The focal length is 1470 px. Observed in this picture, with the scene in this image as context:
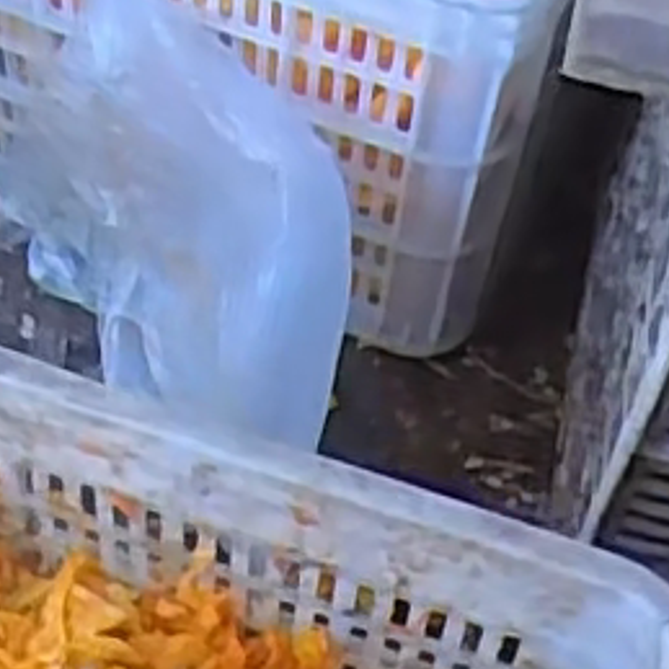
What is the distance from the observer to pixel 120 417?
1.945 ft

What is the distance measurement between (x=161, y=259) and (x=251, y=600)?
324 millimetres

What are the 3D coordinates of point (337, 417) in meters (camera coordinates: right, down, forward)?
(0.001, 0.053, 0.943)

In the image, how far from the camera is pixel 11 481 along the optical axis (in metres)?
0.66

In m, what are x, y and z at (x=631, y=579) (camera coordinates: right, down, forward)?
(0.112, 0.093, 0.561)

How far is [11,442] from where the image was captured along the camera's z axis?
63.1 centimetres

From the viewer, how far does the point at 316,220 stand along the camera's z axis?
0.89 meters

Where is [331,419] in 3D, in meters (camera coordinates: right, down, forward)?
(-0.002, 0.055, 0.944)

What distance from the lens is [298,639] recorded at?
672mm

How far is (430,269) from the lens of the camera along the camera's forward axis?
0.94 meters

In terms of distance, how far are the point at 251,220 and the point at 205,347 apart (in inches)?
3.40

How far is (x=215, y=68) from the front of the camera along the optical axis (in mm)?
868

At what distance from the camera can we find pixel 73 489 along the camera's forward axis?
0.65 metres

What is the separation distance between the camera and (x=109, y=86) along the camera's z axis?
83.4 cm

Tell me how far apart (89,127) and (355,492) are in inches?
15.58
